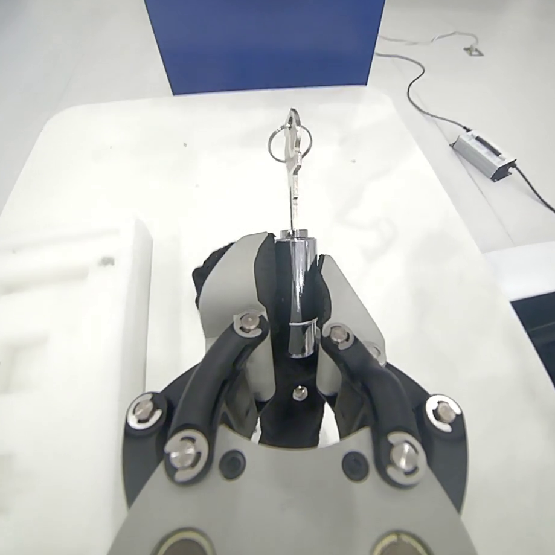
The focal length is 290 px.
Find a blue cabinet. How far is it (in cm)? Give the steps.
Location: (260, 9)
Edges: (148, 16), (381, 16)
Apparent size = 381 - 148 = 233 px
Physical size: about 40.1 cm
Depth = focal length * physical size / apparent size = 290 * 40.1 / 233 = 49.9 cm
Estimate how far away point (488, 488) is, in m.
0.22
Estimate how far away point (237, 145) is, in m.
0.44
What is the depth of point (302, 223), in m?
0.36
